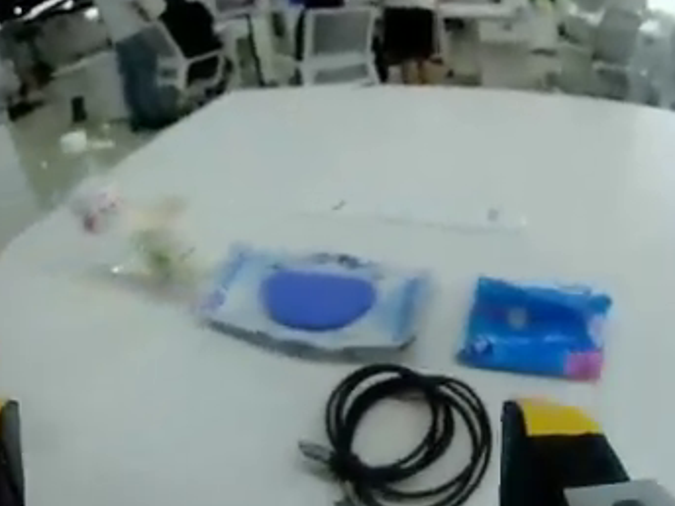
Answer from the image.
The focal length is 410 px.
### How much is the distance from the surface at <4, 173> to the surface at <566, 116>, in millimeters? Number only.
2208

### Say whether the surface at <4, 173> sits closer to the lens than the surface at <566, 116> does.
No

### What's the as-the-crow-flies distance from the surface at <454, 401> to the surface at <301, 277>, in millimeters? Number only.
195

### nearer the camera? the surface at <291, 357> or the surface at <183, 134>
surface at <291, 357>

